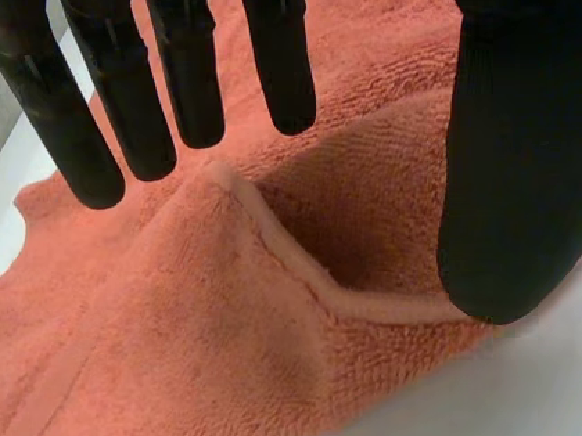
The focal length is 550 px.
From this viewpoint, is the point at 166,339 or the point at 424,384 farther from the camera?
the point at 166,339

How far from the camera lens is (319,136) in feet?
0.59

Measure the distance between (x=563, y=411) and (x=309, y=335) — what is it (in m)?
0.07

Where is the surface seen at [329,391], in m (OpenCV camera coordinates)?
(0.010, 0.047, 0.144)

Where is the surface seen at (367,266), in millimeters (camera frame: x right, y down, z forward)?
(22, 14, 159)

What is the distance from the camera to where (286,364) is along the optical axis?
155 millimetres

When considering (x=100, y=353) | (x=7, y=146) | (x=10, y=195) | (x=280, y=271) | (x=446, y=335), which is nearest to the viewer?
(x=446, y=335)

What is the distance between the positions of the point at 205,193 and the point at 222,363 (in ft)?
0.19

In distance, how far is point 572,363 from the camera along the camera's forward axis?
11.8 centimetres

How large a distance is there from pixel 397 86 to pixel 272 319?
0.08 metres

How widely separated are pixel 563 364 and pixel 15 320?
0.30 m

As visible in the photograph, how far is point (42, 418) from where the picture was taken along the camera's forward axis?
0.22 metres

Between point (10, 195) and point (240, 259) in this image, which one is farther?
point (10, 195)

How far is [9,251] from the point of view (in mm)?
444

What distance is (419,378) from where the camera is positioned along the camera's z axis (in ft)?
0.46

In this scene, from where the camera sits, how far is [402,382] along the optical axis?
0.14 metres

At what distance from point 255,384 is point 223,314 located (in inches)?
1.07

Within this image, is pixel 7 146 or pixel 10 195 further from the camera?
pixel 7 146

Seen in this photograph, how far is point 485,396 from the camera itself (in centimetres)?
12.6

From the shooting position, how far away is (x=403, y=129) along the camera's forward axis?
0.16 metres

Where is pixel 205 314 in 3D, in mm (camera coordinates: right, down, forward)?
(-29, 33, 181)

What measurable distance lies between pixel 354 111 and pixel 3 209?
0.47 metres

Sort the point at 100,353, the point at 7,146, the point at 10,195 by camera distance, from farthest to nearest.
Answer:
the point at 7,146
the point at 10,195
the point at 100,353
